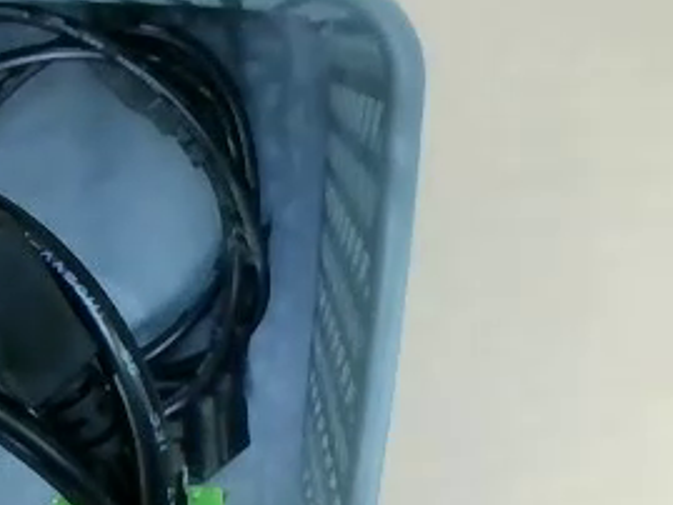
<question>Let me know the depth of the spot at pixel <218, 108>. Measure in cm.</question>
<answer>31.0 centimeters.</answer>
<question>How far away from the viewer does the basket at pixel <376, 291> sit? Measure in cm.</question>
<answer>About 21.5 centimeters from the camera.</answer>
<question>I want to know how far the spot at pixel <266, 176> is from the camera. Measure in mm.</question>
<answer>It's about 327 millimeters away.</answer>
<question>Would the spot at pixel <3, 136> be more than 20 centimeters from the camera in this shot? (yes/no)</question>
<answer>Yes</answer>
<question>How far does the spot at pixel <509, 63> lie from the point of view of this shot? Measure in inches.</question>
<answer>Depth: 12.8 inches.</answer>
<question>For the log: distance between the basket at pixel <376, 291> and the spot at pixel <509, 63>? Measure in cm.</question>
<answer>They're about 14.5 centimeters apart.</answer>
